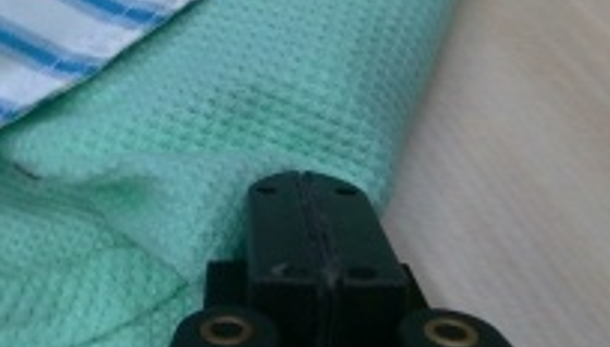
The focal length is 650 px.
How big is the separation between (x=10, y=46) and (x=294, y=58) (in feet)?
0.147

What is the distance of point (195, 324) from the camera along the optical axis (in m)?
0.069

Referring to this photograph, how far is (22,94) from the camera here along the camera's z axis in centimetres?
9.3

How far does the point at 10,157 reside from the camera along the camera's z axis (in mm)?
91

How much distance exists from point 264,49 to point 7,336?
0.056 m

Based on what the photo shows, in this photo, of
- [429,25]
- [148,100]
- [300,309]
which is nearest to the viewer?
[300,309]

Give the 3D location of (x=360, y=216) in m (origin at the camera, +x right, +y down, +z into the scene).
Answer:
(0.007, 0.006, 0.085)

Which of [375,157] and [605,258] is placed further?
[605,258]

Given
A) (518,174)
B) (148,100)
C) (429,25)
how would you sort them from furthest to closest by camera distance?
(518,174), (429,25), (148,100)

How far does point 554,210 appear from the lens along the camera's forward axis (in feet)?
0.431

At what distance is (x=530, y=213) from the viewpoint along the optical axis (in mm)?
131

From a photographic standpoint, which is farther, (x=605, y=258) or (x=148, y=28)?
(x=605, y=258)

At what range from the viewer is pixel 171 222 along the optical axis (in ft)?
0.287

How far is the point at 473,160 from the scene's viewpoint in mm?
136

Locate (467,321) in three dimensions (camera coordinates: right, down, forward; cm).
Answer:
(1.7, 1.6, 7.3)

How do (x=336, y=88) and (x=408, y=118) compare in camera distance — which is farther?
(x=408, y=118)

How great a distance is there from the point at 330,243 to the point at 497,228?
0.061m

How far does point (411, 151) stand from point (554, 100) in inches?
1.29

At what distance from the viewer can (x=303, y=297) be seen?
0.072 m

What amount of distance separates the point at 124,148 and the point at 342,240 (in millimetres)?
34

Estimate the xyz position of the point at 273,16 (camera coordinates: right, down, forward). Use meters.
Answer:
(-0.006, -0.027, 0.113)

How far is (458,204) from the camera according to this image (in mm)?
132
